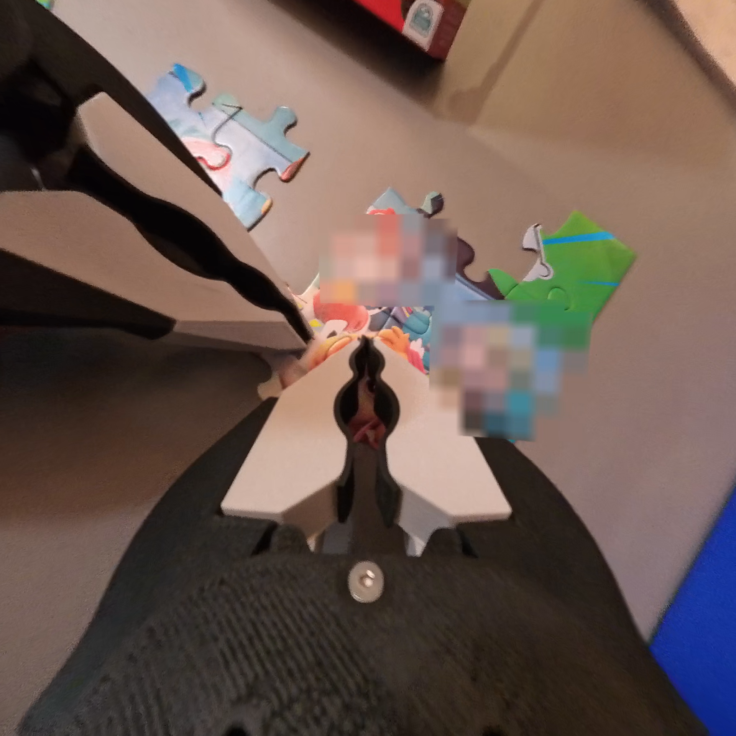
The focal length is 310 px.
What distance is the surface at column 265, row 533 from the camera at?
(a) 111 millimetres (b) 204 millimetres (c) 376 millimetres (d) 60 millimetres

d

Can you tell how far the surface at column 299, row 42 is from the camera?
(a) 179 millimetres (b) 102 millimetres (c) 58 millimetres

a

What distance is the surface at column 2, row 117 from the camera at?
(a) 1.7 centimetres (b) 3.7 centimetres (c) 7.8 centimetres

c

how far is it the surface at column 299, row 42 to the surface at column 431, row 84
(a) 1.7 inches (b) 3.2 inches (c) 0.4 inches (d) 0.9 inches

b

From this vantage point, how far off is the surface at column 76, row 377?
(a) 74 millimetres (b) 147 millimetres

b

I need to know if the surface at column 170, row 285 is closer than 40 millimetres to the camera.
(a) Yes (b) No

b

